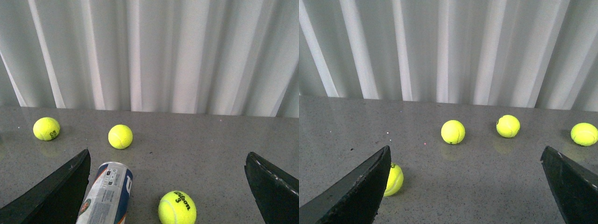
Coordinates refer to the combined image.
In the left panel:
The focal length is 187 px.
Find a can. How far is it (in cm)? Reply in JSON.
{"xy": [108, 193], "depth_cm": 33.0}
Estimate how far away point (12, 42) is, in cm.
61.9
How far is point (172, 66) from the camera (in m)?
0.664
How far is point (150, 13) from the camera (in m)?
0.549
